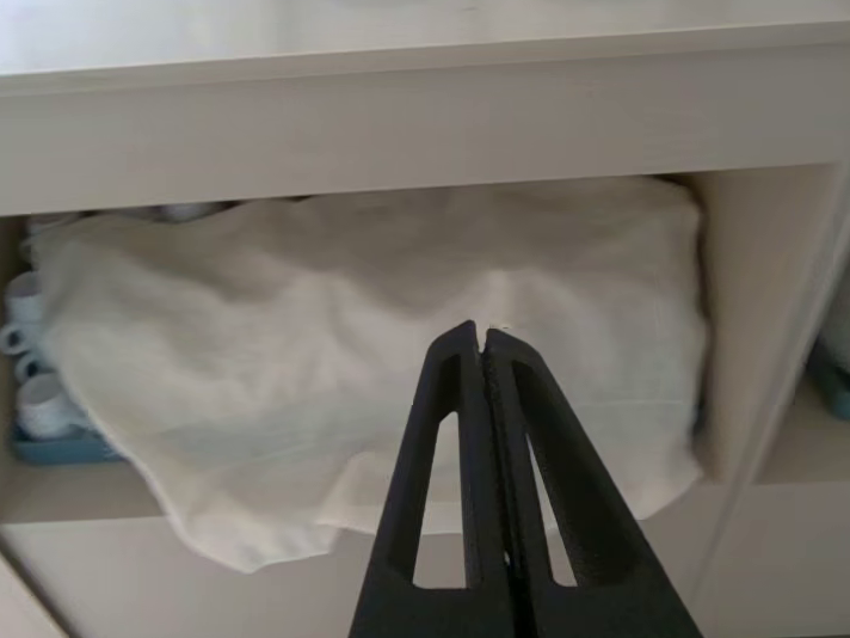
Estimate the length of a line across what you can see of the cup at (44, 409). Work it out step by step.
Actual size ≈ 7.5 cm
Edge pixels: (25, 383), (65, 437)
Size in pixels = √((65 − 25)² + (437 − 383)²) = 67 px
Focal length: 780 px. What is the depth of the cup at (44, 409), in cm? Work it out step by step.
Distance = focal length × actual size / size in pixels = 780 × 7.5 / 67 = 87.3 cm
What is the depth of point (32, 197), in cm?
56.0
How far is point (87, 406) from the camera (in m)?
0.820
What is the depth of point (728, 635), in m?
1.064
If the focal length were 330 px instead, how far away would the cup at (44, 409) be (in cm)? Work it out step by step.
Distance = focal length × actual size / size in pixels = 330 × 7.5 / 67 = 36.9 cm
